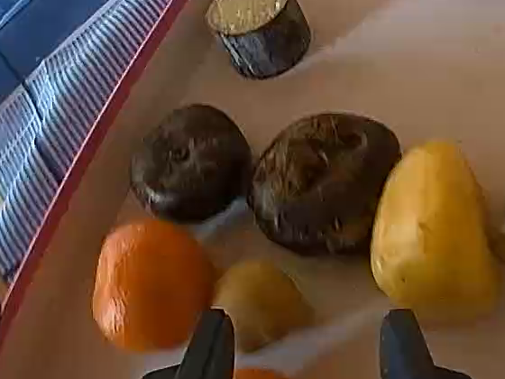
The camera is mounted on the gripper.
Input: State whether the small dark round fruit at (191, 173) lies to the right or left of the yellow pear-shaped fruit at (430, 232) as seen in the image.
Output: left
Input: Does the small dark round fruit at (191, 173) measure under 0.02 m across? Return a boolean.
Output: False
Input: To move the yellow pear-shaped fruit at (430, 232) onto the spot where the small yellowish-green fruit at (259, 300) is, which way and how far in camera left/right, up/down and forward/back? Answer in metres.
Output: 0.043 left, 0.021 down, 0.019 forward
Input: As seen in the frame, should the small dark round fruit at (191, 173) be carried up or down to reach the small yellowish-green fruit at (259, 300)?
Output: down
